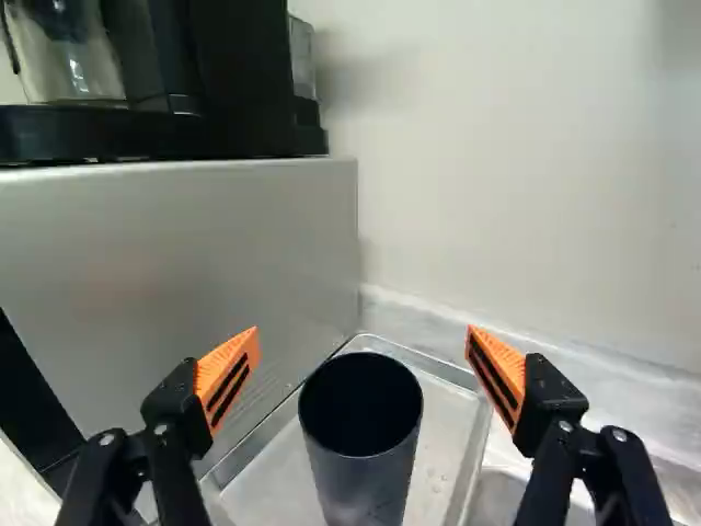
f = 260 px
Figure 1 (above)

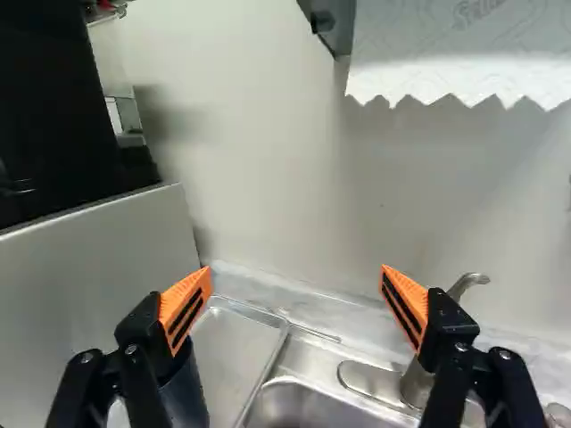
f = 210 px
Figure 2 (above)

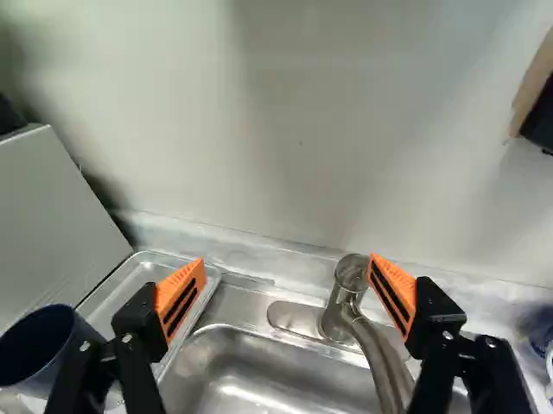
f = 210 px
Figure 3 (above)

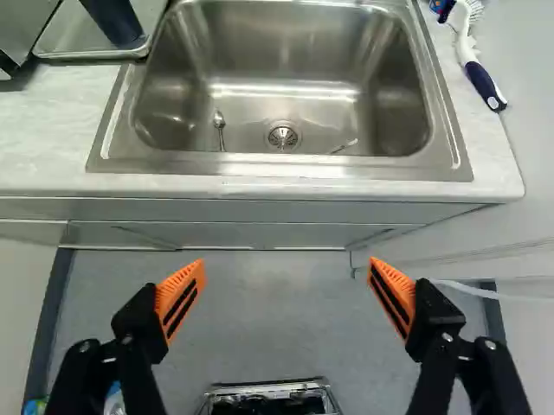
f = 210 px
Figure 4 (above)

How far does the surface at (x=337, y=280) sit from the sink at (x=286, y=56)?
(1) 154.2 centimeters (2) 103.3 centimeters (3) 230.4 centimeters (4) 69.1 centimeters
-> (2) 103.3 centimeters
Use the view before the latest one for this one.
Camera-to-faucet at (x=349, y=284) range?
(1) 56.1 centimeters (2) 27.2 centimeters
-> (2) 27.2 centimeters
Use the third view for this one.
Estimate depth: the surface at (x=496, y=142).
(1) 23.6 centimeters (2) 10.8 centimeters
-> (1) 23.6 centimeters
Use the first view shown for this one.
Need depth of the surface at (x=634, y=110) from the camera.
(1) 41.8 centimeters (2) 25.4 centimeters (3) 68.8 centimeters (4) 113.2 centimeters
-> (2) 25.4 centimeters
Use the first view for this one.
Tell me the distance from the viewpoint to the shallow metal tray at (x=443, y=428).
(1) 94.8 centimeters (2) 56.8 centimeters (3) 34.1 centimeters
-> (3) 34.1 centimeters
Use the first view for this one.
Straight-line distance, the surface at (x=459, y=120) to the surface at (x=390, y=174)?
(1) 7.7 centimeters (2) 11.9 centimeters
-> (2) 11.9 centimeters
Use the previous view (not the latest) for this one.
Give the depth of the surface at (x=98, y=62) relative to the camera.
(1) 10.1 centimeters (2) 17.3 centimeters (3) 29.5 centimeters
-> (3) 29.5 centimeters
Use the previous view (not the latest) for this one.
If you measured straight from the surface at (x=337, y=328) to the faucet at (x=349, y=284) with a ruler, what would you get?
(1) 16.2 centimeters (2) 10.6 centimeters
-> (2) 10.6 centimeters
